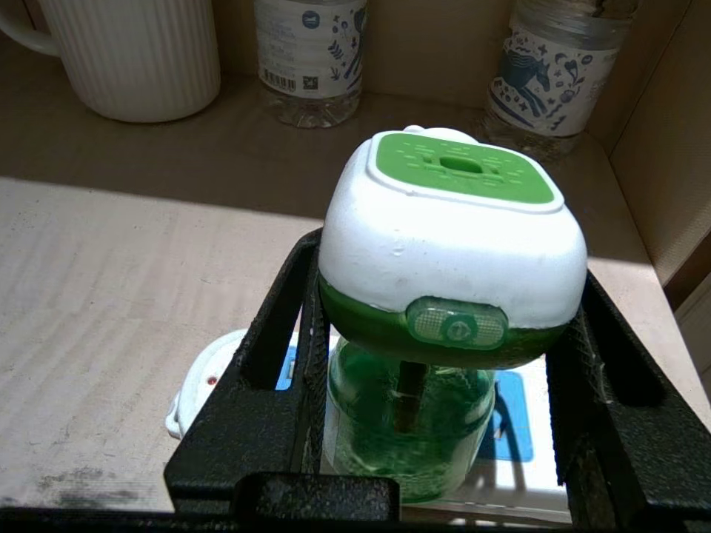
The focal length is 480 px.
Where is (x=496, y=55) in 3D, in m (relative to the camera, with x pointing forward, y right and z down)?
(0.323, 0.098, -0.146)

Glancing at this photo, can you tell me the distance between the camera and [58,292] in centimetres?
22.1

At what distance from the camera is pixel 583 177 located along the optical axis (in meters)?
0.315

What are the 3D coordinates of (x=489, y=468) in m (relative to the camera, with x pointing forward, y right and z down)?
(0.147, 0.042, 0.064)

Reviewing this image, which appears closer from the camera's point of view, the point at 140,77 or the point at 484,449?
the point at 484,449

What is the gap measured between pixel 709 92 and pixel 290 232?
0.749 ft

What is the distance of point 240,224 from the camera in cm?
25.4

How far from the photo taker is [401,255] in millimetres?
75

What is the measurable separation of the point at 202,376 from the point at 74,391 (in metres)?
0.061

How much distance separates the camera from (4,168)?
0.281 metres

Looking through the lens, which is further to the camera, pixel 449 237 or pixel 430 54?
pixel 430 54

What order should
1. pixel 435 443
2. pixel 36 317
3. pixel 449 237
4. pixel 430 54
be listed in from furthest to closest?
pixel 430 54 → pixel 36 317 → pixel 435 443 → pixel 449 237

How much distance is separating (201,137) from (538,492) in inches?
10.70

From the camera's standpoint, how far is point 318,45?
27.2 cm

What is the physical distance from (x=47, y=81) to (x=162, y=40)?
12.9 cm

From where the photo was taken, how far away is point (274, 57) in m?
0.286

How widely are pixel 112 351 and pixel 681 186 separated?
0.288m

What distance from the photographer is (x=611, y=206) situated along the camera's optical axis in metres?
0.296

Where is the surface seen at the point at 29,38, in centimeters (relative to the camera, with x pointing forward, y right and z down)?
(31.1, -20.0, -14.1)

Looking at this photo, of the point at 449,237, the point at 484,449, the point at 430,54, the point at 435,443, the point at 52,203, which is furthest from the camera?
the point at 430,54

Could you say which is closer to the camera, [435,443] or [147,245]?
[435,443]

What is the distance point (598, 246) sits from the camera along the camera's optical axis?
267mm
